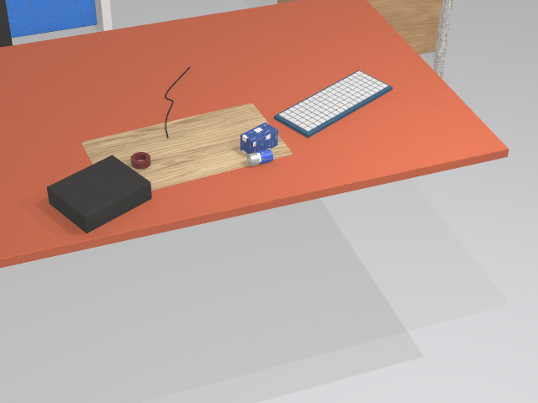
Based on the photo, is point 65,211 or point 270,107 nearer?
point 65,211

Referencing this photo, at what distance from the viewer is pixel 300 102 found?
9.240 ft

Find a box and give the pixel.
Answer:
[99, 193]

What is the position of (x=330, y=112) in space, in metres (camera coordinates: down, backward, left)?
(-0.247, -2.784, -0.172)

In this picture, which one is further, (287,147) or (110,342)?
(110,342)

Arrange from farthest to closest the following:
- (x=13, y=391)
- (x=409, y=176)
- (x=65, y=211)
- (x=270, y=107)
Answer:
1. (x=13, y=391)
2. (x=270, y=107)
3. (x=409, y=176)
4. (x=65, y=211)

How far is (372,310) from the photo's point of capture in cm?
352.2

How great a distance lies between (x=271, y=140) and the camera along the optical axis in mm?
2649

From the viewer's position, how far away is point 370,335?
134.86 inches

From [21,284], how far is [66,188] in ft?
4.180

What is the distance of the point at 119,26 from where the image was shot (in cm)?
509.8

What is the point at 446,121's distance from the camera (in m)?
2.787

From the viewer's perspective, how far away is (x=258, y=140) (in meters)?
2.611

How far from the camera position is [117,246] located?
376.4 centimetres

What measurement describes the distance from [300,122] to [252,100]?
0.189 m

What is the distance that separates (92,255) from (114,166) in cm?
128.1

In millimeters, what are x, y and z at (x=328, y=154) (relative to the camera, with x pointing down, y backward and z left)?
(-124, -2651, -157)

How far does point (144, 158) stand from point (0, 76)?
614mm
